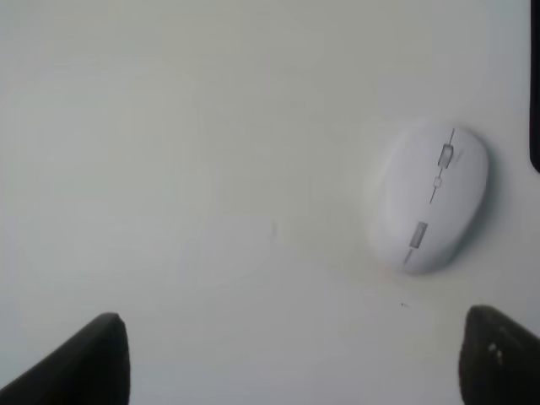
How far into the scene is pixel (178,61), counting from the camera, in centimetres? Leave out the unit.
36.8
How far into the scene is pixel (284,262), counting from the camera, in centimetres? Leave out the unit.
36.1
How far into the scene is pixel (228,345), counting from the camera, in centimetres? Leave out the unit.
36.4
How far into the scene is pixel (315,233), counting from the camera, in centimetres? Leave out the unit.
35.9
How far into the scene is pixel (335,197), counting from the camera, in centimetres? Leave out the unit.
35.8
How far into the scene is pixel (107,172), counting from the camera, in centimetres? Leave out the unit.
37.2
